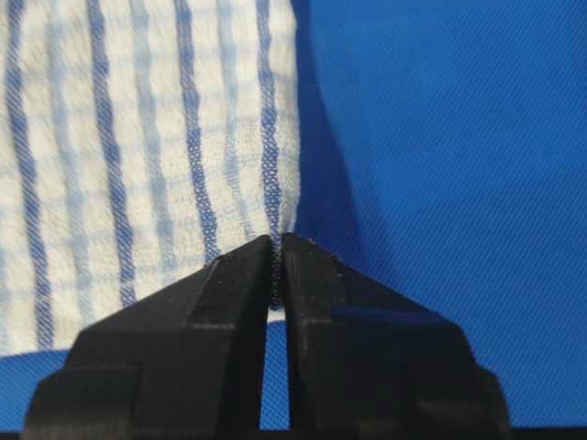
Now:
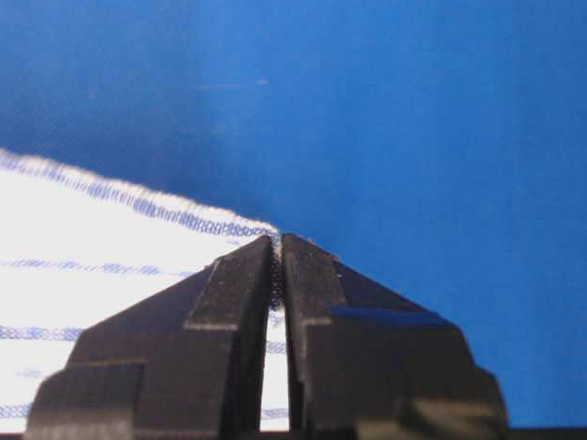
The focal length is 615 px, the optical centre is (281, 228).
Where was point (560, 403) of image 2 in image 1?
out of view
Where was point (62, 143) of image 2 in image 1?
out of view
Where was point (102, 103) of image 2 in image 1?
out of view
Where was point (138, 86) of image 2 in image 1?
out of view
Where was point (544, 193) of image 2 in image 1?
out of view
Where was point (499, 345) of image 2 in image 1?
out of view
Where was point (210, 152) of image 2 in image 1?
out of view
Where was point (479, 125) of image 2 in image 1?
out of view
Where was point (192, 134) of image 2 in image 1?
out of view
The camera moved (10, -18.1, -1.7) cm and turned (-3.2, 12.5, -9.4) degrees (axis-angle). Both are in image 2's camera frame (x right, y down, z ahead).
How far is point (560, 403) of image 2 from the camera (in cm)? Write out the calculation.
Match in image 1: out of view, so can't triangulate
Depth ≈ 27.4 cm
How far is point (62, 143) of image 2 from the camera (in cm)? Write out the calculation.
Match in image 1: out of view, so can't triangulate
Depth ≈ 23.1 cm
